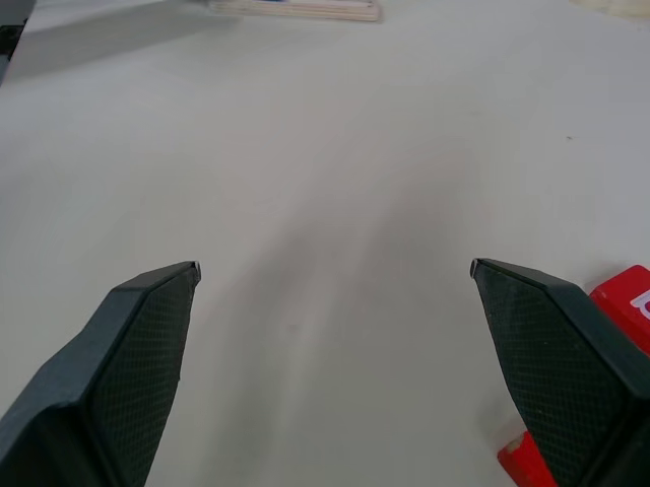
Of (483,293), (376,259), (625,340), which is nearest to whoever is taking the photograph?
(625,340)

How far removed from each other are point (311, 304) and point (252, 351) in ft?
0.104

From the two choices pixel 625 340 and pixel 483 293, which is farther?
pixel 483 293

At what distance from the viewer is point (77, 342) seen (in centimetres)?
6.2

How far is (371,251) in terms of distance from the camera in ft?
0.630

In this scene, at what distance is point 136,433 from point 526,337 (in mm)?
73

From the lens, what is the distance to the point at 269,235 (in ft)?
0.653

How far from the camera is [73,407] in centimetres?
5.4

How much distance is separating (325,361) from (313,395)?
1.4cm

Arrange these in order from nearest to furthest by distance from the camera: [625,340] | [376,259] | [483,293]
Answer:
[625,340]
[483,293]
[376,259]

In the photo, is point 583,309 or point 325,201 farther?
point 325,201

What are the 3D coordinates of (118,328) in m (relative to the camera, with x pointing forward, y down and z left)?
(0.064, 0.014, 0.032)

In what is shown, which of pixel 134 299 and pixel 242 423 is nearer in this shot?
pixel 134 299

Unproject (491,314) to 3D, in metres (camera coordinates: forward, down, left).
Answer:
(0.095, 0.017, -0.041)

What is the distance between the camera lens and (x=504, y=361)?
0.089m

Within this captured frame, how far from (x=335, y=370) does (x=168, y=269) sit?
0.084m

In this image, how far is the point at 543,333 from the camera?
72mm

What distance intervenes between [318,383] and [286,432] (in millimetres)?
21

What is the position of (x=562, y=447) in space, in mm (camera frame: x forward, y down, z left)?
(67, 35, -41)

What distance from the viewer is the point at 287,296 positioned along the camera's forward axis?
0.174 m

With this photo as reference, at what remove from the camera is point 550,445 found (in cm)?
7.0

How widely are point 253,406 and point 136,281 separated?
0.267 ft

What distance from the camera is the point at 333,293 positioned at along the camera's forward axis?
0.176 metres
